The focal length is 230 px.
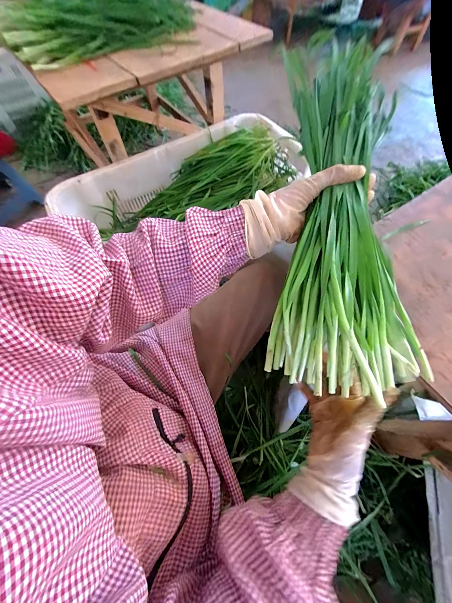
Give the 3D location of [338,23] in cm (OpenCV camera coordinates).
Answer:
(87.0, -214.8, 179.0)

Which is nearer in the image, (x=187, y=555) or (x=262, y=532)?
(x=262, y=532)

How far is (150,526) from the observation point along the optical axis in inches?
9.38

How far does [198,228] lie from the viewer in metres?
0.260

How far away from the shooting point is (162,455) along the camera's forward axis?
0.885ft

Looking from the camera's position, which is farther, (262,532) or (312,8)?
(312,8)

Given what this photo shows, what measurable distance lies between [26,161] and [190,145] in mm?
1263

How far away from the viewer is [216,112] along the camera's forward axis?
35.50 inches

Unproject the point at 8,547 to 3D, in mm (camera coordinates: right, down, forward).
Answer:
(-99, 112, 105)

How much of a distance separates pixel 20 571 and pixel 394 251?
478mm

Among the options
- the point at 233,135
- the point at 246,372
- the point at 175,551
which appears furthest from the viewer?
the point at 233,135

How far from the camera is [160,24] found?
2.266 ft

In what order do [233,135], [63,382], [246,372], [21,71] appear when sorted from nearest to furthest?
[63,382] → [246,372] → [233,135] → [21,71]

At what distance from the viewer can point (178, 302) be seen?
0.314m

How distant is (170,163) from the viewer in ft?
2.385

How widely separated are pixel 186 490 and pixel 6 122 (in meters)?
2.110

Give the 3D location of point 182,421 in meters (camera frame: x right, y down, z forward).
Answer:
(-0.063, 0.175, 0.336)

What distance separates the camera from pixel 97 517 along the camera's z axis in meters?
0.174

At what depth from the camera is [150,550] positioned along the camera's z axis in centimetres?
23.6

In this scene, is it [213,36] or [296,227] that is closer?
[296,227]

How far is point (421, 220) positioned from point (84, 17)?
97.1cm

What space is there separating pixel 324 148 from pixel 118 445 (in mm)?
425

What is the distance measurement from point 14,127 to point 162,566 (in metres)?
2.149
